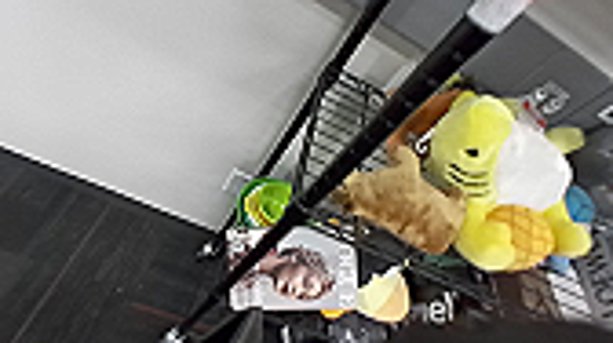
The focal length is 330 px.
Prompt: Please tell me the depth of point [89, 326] as seen from the camera.
Response: 1056 millimeters

Prompt: How far from the camera would you say point [20, 202] is?
Response: 1151 millimeters

Prompt: How far back from the lens is point [114, 319]?
Response: 1098 millimeters

Prompt: How far from the camera would you say point [155, 264] is?
Response: 1247 millimeters

Prompt: Work out how far point [213, 249] is from the camera's viewpoint.
Response: 1234 millimeters

